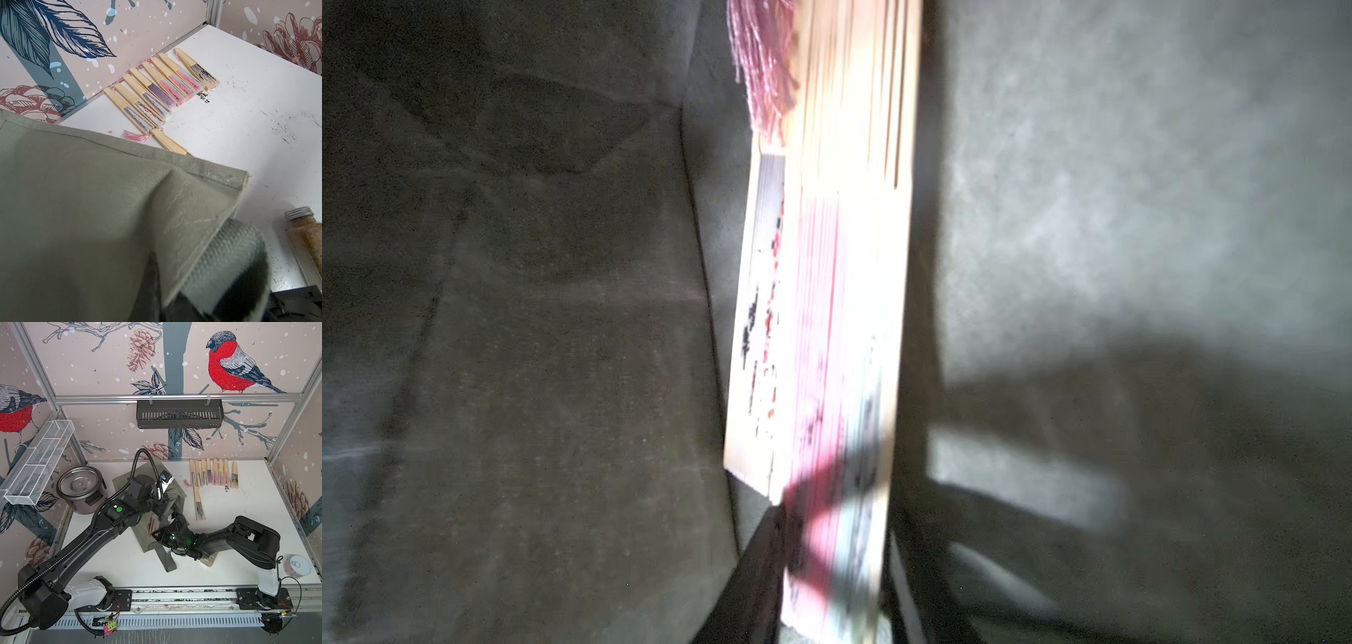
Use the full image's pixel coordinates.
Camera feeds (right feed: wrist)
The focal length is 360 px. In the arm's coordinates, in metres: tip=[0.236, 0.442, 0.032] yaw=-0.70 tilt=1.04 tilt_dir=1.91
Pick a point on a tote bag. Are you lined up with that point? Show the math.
Tote bag: at (489, 334)
Spot straight below the gripper: (835, 525)
Gap right in the image ≈ -0.077 m
Gap up in the image ≈ 0.045 m
Image right, in the arm's axes = (cos(yaw), sin(yaw)) = (cos(-0.70), sin(-0.70)) = (0.765, -0.644)
Image up, in the arm's axes = (-sin(yaw), cos(yaw)) = (0.644, 0.765)
Move = gap right × image right + gap up × image up = -0.077 × (0.765, -0.644) + 0.045 × (0.644, 0.765) = (-0.030, 0.084) m
Target = tip + move = (0.236, 0.442) + (-0.030, 0.084) = (0.206, 0.526) m
Length of the move = √((-0.030)² + 0.084²) = 0.089 m
Lined up (within 0.02 m)? 0.089 ≥ 0.02, so no
